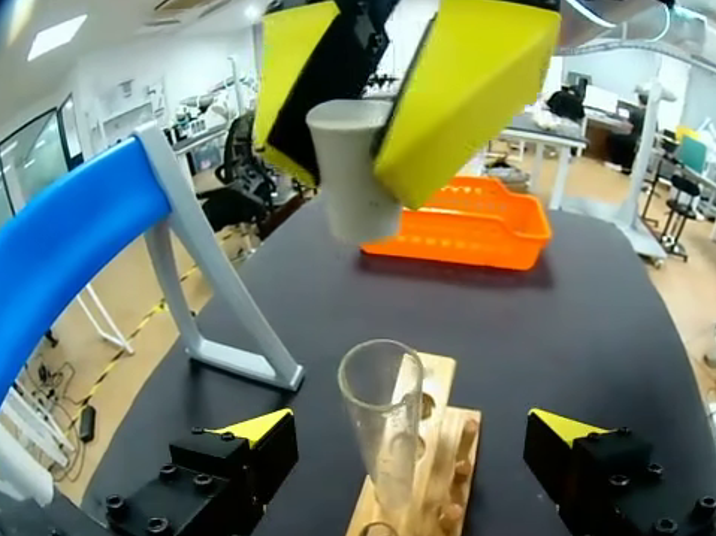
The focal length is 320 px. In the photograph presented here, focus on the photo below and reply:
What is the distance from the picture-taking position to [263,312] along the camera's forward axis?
412 mm

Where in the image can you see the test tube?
(381, 409)

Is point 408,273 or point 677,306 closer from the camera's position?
point 408,273

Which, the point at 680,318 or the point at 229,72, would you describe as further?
the point at 229,72

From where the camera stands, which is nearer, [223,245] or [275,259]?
[275,259]

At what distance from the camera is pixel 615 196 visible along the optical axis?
2.501 metres

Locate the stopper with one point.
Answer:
[346,172]

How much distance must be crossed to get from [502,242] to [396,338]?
197mm

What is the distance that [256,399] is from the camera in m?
0.301

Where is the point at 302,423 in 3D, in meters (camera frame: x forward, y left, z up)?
(0.274, 0.057, -0.145)

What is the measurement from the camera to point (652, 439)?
175mm

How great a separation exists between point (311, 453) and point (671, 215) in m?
2.704

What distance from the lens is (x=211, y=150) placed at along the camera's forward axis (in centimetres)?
472.8

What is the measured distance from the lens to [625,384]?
23.7 cm

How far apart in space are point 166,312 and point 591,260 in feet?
6.803

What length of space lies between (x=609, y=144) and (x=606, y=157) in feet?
0.752

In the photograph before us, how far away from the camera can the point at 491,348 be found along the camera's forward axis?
1.038 ft

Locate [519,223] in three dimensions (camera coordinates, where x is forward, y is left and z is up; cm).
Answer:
(49.5, -27.5, 8.3)

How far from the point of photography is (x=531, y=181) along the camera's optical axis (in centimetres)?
235.7
